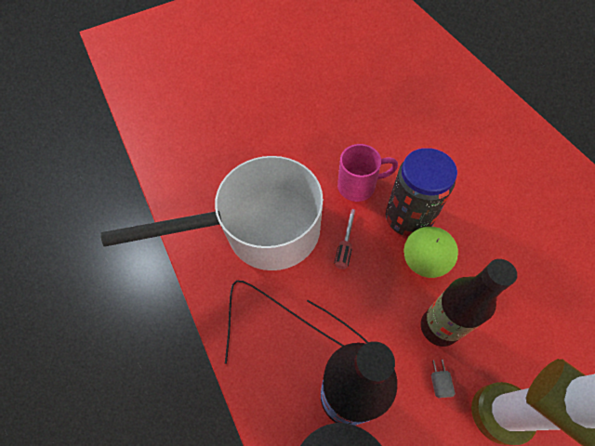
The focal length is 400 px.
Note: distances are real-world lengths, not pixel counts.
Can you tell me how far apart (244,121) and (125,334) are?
32.18 inches

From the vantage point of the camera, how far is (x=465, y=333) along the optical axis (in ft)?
1.73

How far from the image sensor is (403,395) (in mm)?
575

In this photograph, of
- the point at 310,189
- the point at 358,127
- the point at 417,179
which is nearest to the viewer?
the point at 417,179

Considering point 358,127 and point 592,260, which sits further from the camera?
point 358,127

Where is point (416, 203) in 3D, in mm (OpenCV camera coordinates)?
(179, -28, 597)

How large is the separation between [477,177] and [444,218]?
0.12 meters

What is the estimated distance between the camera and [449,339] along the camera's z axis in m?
0.56

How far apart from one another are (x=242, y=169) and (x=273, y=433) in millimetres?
404

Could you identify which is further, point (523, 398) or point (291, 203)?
point (291, 203)

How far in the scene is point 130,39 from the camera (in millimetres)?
972

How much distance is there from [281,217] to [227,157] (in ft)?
0.59

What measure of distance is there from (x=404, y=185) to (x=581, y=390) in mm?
327

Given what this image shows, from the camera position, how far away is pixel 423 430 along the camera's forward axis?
0.55 metres

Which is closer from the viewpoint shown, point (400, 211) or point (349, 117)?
point (400, 211)

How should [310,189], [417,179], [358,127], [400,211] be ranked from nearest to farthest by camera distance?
[417,179], [400,211], [310,189], [358,127]

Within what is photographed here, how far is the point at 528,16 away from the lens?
1.91 m

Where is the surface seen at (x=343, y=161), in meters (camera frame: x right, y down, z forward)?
(0.082, -0.110, 0.711)

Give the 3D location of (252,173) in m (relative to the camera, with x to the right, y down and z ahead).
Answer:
(-0.078, -0.086, 0.693)

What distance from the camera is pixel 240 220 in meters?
0.72

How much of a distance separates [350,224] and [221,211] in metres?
0.22

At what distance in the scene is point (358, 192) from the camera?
706 mm

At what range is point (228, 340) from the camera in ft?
2.02
